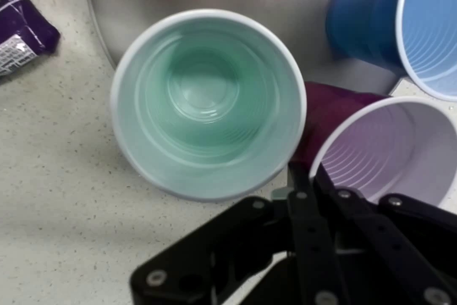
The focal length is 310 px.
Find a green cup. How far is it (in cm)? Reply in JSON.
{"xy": [206, 85], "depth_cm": 25.7}
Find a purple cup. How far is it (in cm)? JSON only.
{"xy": [424, 145], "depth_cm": 18.4}
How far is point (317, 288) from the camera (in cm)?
7.2
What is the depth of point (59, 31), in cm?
23.4
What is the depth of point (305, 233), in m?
0.09
